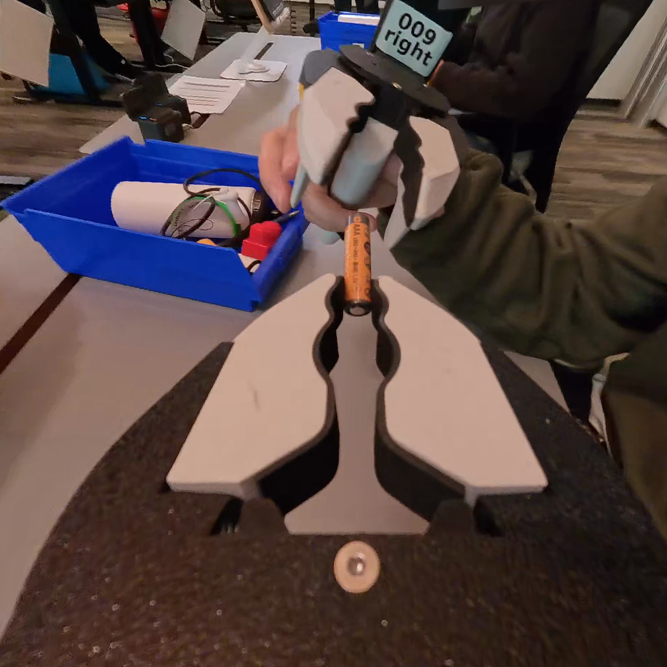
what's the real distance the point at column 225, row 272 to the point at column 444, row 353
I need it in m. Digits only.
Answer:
0.358
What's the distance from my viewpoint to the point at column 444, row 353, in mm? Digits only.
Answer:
89
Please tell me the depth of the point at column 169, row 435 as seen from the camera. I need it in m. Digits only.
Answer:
0.075
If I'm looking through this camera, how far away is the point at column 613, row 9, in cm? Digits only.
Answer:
80.3
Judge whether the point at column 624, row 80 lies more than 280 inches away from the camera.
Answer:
no
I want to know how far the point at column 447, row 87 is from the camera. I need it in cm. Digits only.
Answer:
86.8
